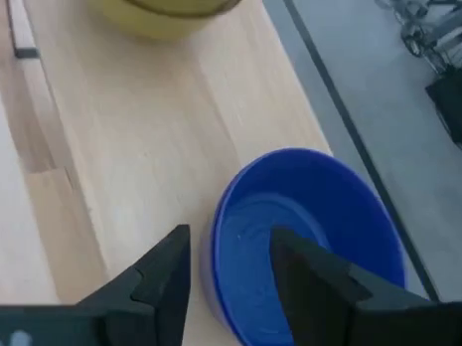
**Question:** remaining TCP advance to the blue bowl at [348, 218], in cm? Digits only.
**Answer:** 8.9

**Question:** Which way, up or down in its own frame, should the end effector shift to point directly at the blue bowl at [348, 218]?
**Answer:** down

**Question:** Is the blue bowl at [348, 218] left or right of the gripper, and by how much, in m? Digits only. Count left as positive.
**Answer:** -0.084

